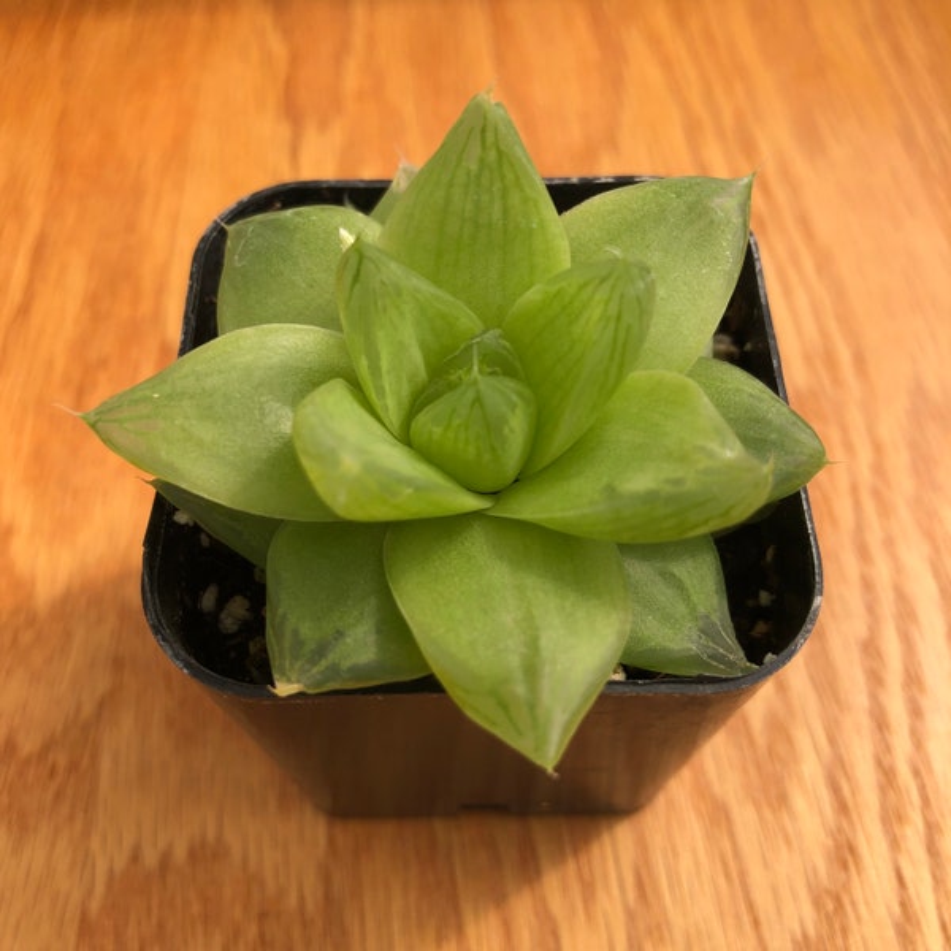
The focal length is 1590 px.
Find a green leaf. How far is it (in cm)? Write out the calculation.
Position in the image: (645, 469)
Opposite edges: (490, 511), (744, 450)
Span in the image = sqrt((744 - 490)^2 + (511 - 450)^2) = 261 px
Physical span: about 2.2 cm
Depth = focal length * physical span / span in the image = 1590 * 2.2 / 261 = 13.4 cm
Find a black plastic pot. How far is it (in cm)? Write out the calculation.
Position in the image: (419, 715)
Opposite edges: (143, 601), (794, 653)
Span in the image = sqrt((794 - 143)^2 + (653 - 601)^2) = 653 px
Physical span: about 6.7 cm
Depth = focal length * physical span / span in the image = 1590 * 6.7 / 653 = 16.3 cm
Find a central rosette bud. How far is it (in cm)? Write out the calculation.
Position in the image: (476, 416)
Opposite edges: (469, 487), (485, 332)
Span in the image = sqrt((485 - 469)^2 + (487 - 332)^2) = 156 px
Physical span: about 1.3 cm
Depth = focal length * physical span / span in the image = 1590 * 1.3 / 156 = 13.2 cm
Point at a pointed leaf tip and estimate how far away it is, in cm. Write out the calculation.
Position in the image: (479, 216)
Opposite edges: (469, 102), (488, 325)
Span in the image = sqrt((488 - 469)^2 + (325 - 102)^2) = 224 px
Physical span: about 2.0 cm
Depth = focal length * physical span / span in the image = 1590 * 2.0 / 224 = 14.2 cm
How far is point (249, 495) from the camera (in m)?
0.137
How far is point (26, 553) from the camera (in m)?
0.215
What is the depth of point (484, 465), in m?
0.138
